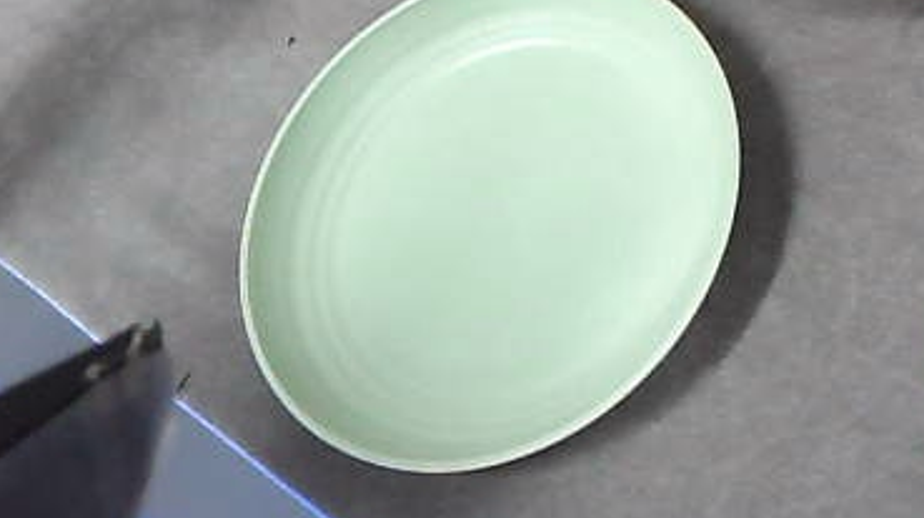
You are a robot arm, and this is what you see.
Query: How far is the plate near (x=492, y=211) displaced sideways from the gripper fingers? Answer in centimeters. Roughly is fine. Use a full sentence.
Result: I need to move sideways to line up with the plate near (x=492, y=211), and the move is 3 cm left.
Query: If the hand keeps moving straight where it points, how far until the fingertips are level with the plate near (x=492, y=211)? Answer in centimeters. Roughly is fine. Use a full sentence.
Result: Depth-wise, along the approach, the plate near (x=492, y=211) lies in front of the fingers by 26 cm.
